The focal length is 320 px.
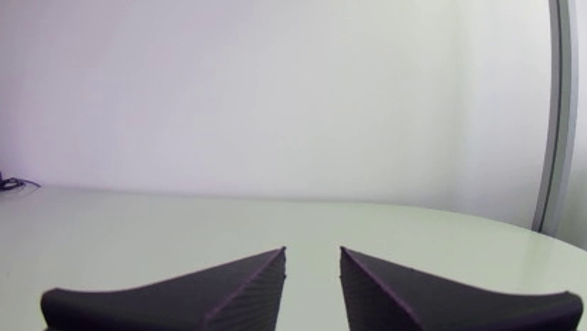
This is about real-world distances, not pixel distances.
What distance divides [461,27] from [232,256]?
0.75 meters

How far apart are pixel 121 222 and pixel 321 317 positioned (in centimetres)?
48.5

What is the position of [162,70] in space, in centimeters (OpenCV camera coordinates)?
(-34.1, -24.5, 76.6)

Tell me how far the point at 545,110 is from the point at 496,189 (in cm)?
28.5

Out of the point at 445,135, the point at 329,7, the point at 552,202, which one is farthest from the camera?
the point at 445,135

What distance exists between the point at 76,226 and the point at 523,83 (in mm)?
1166

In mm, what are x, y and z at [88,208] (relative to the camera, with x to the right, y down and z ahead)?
(-511, 102, 685)

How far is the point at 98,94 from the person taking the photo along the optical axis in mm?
788

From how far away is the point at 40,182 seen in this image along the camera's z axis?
85.8cm

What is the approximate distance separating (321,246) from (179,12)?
2.171 feet

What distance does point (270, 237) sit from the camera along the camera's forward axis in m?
0.58

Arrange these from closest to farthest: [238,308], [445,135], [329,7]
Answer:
[238,308] < [329,7] < [445,135]

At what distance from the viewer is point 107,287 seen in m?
0.38

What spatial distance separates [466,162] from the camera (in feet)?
2.52

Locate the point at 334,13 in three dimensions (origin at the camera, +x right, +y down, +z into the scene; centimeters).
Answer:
(9.4, -36.6, 71.5)

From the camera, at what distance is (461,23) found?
0.69 meters

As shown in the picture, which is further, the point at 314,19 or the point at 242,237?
the point at 314,19

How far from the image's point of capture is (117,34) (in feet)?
2.46

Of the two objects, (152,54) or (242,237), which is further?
(152,54)

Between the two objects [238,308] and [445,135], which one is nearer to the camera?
[238,308]

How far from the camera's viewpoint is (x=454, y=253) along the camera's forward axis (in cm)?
49.9

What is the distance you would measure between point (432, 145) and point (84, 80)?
98.5cm

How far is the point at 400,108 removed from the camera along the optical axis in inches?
29.67
